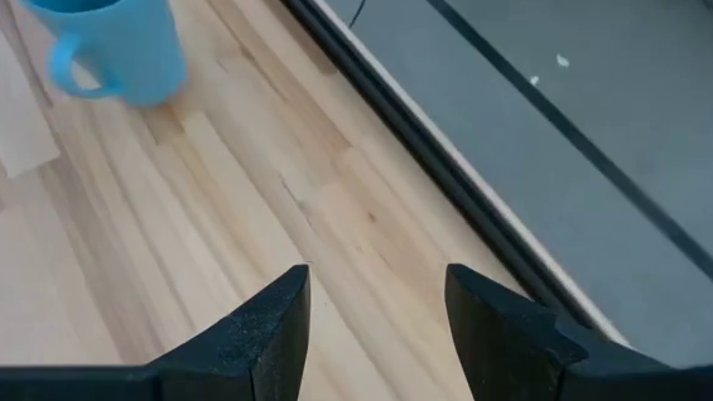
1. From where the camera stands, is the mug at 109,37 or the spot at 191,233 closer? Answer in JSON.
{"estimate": "mug at 109,37"}
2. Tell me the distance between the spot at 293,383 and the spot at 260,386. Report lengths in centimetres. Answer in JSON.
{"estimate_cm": 2.4}
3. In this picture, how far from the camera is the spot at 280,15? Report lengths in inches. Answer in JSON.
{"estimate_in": 17.0}
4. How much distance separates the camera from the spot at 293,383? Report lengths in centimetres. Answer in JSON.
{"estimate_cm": 8.3}
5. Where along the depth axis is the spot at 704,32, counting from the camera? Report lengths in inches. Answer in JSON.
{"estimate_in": 73.4}
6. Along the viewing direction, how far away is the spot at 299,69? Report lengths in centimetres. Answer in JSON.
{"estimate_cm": 40.3}
